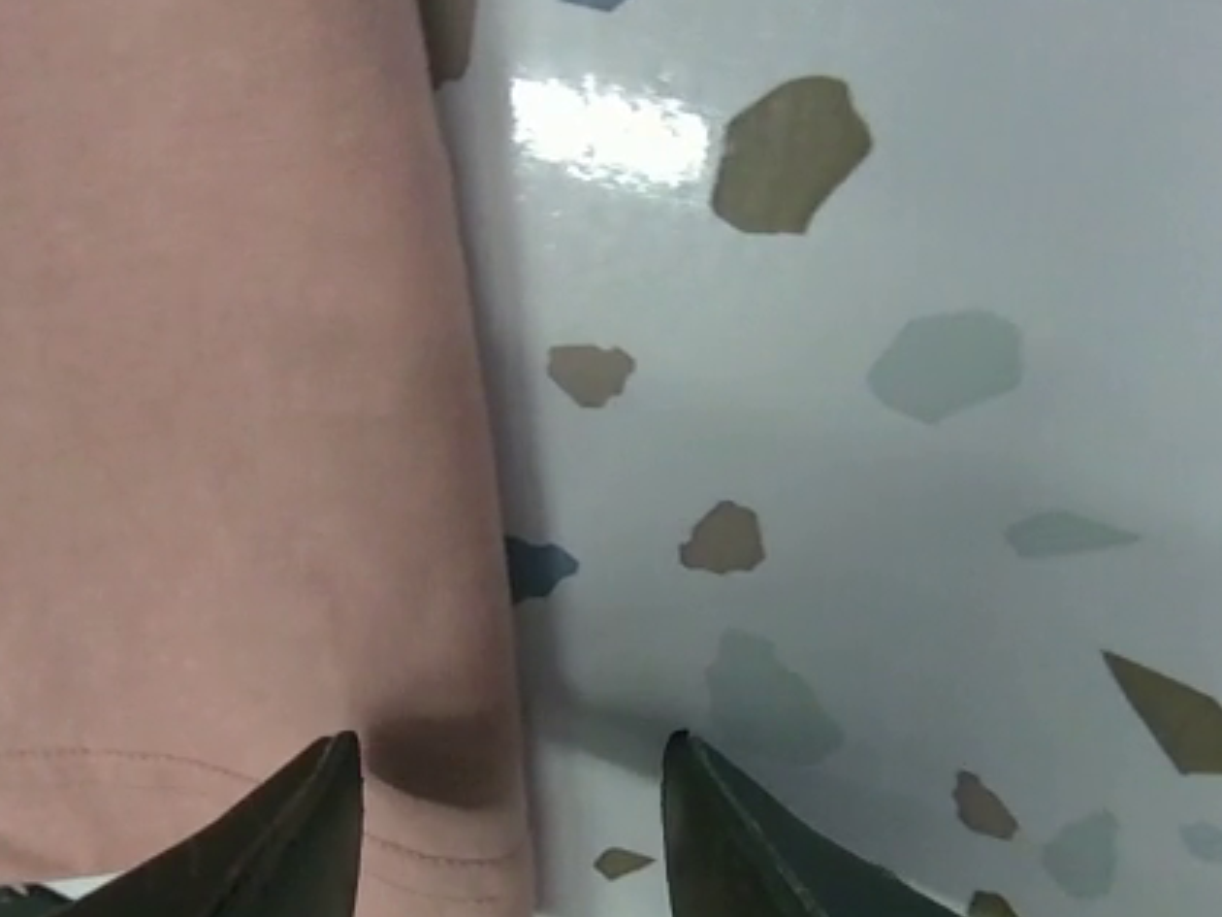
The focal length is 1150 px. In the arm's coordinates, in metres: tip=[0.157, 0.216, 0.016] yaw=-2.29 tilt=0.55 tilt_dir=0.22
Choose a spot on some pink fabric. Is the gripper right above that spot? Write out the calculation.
Pink fabric: pixel (27, 429)
Spot straight below the gripper: (510, 758)
Error right in the image: about -0.067 m
Error up in the image: about 0.036 m
Image right, in the arm's axes = (cos(yaw), sin(yaw)) = (cos(-2.29), sin(-2.29)) = (-0.659, -0.752)
Image up, in the arm's axes = (-sin(yaw), cos(yaw)) = (0.752, -0.659)
Move = error right * image right + error up * image up = -0.067 * (-0.659, -0.752) + 0.036 * (0.752, -0.659) = (0.071, 0.027) m
Goal = tip + move = (0.157, 0.216) + (0.071, 0.027) = (0.228, 0.243) m
Distance to move = sqrt(0.071^2 + 0.027^2) = 0.076 m
Lined up (within 0.02 m)? 0.076 >= 0.02, so no
